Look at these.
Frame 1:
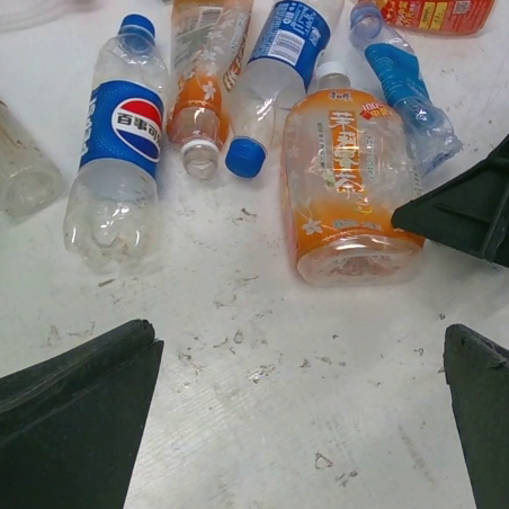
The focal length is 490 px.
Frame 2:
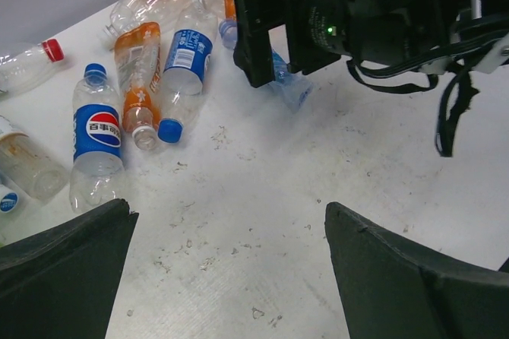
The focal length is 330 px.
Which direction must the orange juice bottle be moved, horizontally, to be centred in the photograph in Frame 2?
Right.
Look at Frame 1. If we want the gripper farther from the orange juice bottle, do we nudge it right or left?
Left.
